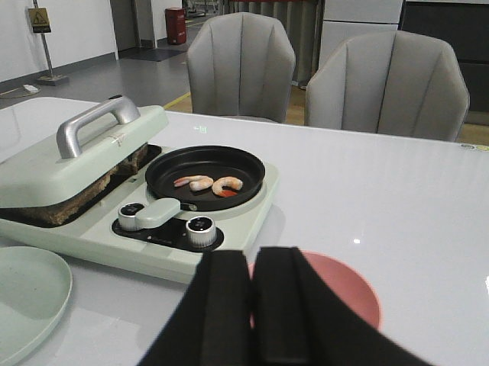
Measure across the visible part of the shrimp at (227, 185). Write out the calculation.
Physical size ≈ 4.1 cm
Endpoints: (212, 188), (242, 184)
Size in pixels = √((242 − 212)² + (188 − 184)²) = 30 px
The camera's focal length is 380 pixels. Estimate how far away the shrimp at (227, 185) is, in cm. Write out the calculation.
Distance = focal length × physical size / size in pixels = 380 × 4.1 / 30 = 51.9 cm
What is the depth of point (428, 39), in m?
1.179
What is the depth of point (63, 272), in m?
0.427
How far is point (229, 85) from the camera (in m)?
1.787
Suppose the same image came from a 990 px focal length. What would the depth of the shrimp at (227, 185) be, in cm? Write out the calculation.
Distance = focal length × physical size / size in pixels = 990 × 4.1 / 30 = 135.3 cm
